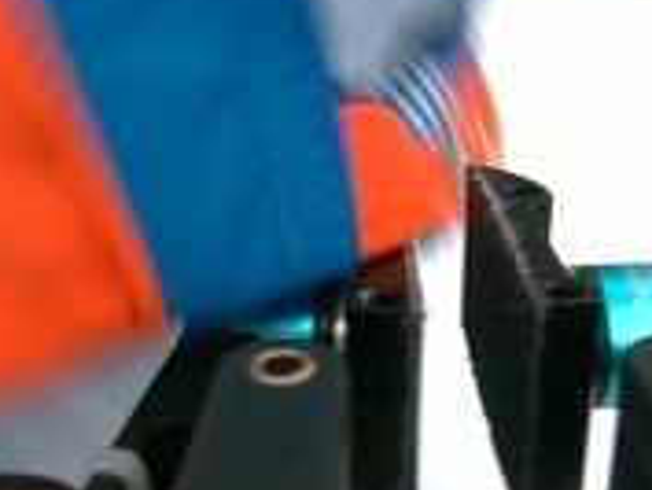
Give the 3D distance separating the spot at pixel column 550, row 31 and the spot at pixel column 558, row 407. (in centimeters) 37.5
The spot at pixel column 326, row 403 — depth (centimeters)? 6.5
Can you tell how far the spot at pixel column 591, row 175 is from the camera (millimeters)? 342
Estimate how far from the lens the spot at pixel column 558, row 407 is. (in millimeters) 81
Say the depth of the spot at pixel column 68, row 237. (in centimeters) 9.6
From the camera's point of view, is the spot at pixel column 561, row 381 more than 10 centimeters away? No.
